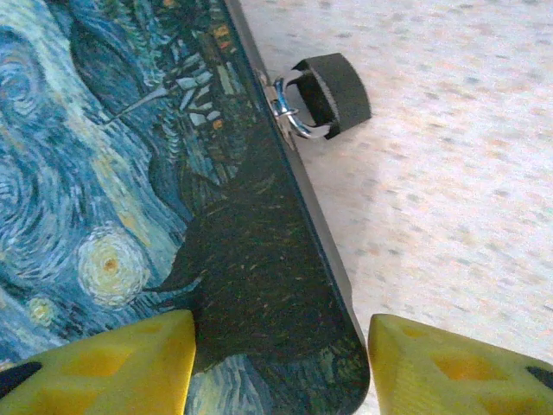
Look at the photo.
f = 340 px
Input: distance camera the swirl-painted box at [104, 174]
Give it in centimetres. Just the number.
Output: 9.3
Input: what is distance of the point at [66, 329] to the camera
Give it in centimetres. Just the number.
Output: 10.1
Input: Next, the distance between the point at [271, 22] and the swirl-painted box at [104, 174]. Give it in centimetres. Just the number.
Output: 11.1
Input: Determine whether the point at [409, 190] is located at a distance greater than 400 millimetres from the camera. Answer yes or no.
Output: No.
